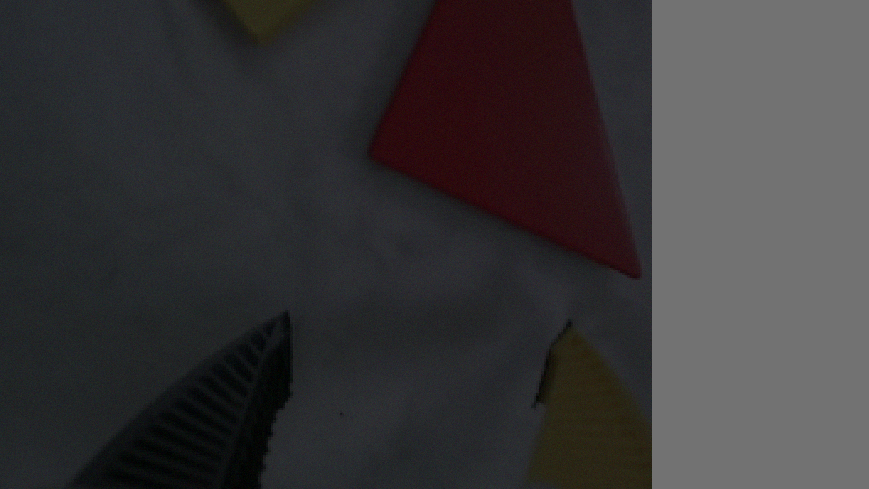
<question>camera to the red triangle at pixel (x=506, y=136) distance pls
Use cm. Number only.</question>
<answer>11.4</answer>
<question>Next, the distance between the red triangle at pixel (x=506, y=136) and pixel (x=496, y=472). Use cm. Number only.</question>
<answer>9.0</answer>
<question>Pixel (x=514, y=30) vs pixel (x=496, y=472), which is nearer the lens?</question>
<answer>pixel (x=514, y=30)</answer>
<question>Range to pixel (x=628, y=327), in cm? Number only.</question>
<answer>13.2</answer>
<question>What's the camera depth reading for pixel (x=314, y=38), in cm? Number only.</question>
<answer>11.9</answer>
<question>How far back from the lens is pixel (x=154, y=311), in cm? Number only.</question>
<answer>13.6</answer>
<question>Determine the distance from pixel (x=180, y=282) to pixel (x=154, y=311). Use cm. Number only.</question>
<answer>1.1</answer>
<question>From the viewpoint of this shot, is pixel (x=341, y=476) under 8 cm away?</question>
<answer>nope</answer>
